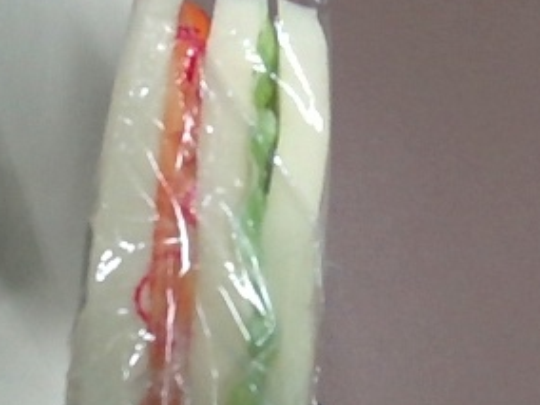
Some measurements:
- Tell which is farther away: the spot at pixel (x=289, y=339) or the spot at pixel (x=185, y=19).
= spot at pixel (x=185, y=19)
- Give the depth of the sandwich at (x=200, y=301) relative to the camera. Give it in inches. Just the number.
= 5.6
- How far does the spot at pixel (x=204, y=360) lie from the point of view of this shot, in inches? Just the number.
= 5.4
- How much distance lies between the spot at pixel (x=383, y=196) and the sandwich at (x=200, y=301), point to point, in inches? Just the number.
= 8.9
- Could you tell me how far apart the spot at pixel (x=289, y=339) and the spot at pixel (x=483, y=286) really are, in inches? Just the number.
= 9.8
- Camera distance of the spot at pixel (x=383, y=196), in inches? Just the number.
= 14.0
